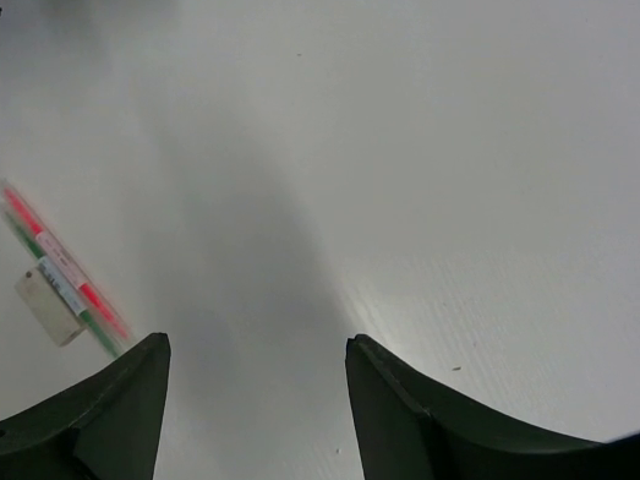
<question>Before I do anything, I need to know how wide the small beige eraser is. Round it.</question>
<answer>Looks like 2 centimetres.</answer>
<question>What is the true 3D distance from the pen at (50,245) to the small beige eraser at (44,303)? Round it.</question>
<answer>Close to 4 centimetres.</answer>
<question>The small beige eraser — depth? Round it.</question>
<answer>32 centimetres from the camera.</answer>
